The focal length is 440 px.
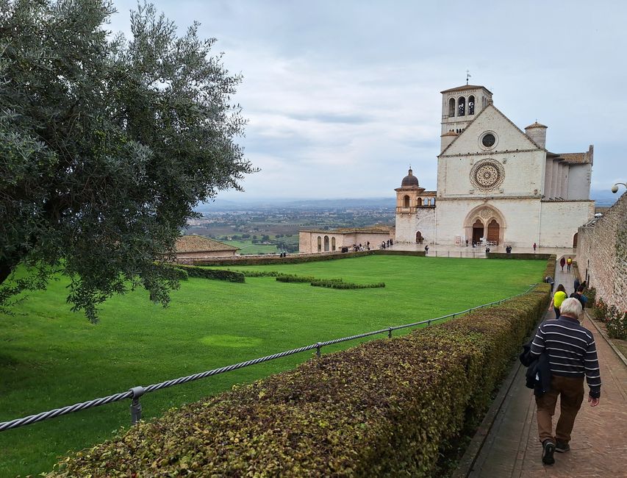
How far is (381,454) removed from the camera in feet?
11.3

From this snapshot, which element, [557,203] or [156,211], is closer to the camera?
[156,211]

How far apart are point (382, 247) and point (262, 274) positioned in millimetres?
29525

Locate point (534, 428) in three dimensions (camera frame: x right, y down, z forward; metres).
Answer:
(3.38, 2.90, 6.70)

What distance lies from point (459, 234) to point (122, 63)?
176 feet

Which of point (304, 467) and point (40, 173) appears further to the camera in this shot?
point (40, 173)

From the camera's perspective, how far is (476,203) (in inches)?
2151

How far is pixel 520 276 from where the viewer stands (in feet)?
104

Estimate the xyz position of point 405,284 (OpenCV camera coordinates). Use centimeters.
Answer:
(562, 281, 2677)

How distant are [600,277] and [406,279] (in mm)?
12220

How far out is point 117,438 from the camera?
121 inches

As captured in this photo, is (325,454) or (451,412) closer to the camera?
(325,454)

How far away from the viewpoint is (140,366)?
942cm

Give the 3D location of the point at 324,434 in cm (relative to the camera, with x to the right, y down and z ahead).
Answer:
(8, 142, 318)

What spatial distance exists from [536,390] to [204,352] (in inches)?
295

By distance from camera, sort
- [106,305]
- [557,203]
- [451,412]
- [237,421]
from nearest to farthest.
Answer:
1. [237,421]
2. [451,412]
3. [106,305]
4. [557,203]

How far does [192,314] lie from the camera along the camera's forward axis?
1541cm

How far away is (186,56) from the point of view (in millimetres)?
7773

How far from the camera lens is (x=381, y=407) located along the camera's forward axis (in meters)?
3.76

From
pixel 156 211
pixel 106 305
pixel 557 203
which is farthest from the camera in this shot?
pixel 557 203

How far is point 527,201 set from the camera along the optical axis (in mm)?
51500

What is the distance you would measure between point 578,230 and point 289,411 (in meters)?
50.2

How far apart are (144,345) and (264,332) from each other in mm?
3383
